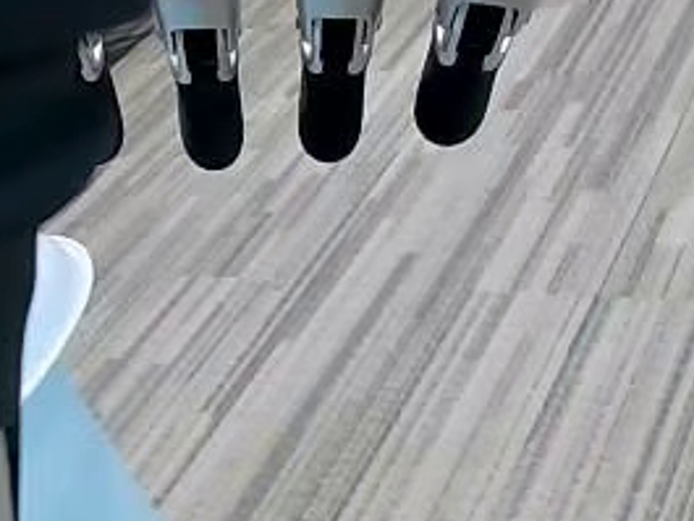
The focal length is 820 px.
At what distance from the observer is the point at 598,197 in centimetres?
104.6

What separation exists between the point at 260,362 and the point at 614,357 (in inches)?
17.06

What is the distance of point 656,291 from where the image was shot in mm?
894

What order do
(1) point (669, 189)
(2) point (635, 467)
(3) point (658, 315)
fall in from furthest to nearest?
(1) point (669, 189)
(3) point (658, 315)
(2) point (635, 467)

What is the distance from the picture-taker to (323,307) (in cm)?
109.7

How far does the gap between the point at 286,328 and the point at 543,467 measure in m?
0.424

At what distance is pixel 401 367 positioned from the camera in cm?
95.1

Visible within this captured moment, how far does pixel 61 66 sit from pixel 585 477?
0.756 metres

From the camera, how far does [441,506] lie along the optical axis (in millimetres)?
783

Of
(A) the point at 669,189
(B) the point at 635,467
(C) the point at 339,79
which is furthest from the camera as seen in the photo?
(A) the point at 669,189

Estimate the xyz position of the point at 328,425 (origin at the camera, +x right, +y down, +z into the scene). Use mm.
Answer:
(-21, 187, 925)

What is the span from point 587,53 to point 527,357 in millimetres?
631

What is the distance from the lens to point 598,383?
2.716 ft

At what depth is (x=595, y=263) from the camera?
3.150ft

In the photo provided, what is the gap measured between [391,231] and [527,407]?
399 mm

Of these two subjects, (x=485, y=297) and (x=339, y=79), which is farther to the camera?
(x=485, y=297)

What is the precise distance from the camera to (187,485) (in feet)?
3.080

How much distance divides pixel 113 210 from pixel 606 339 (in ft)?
3.480

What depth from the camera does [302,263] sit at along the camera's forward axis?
120.0cm

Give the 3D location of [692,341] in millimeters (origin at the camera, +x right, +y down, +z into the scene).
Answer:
(329, 79, 824)

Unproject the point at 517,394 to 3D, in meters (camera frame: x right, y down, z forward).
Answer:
(0.171, 0.137, 0.854)
